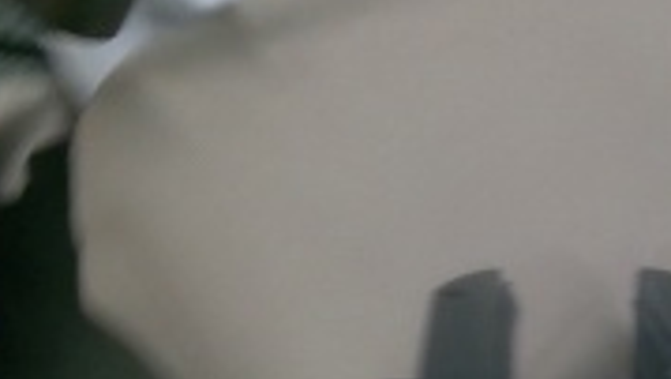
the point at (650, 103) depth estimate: 13.6cm
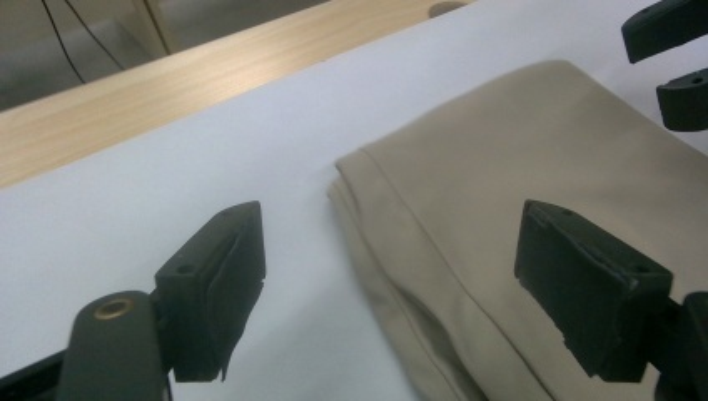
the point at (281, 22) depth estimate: 31.0cm
